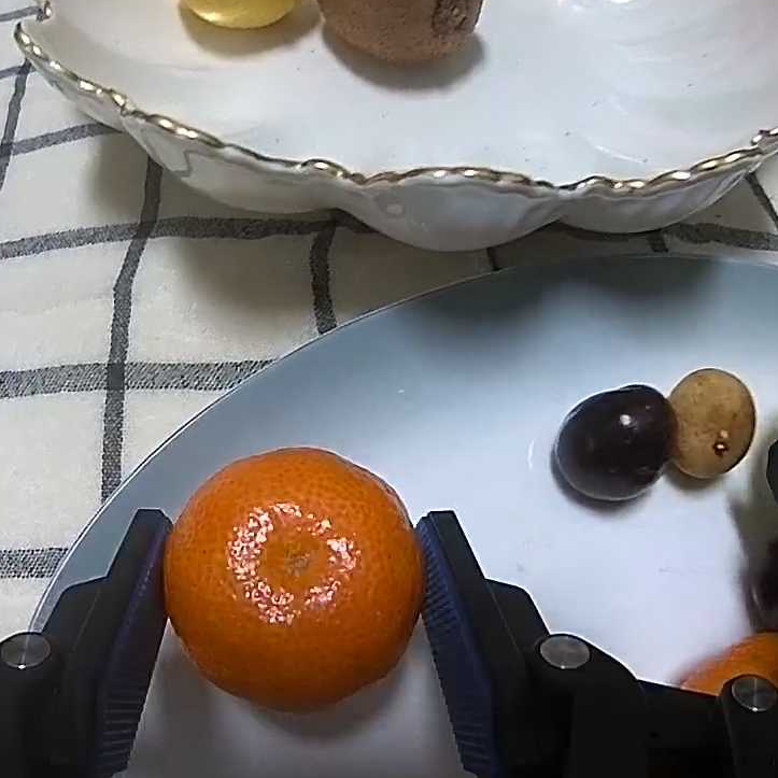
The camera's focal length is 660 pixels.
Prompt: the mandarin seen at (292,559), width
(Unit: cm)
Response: It's about 4.2 centimetres across.

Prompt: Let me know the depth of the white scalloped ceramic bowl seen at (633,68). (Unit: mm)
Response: Around 219 millimetres.

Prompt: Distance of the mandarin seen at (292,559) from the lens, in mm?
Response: That's 99 millimetres.

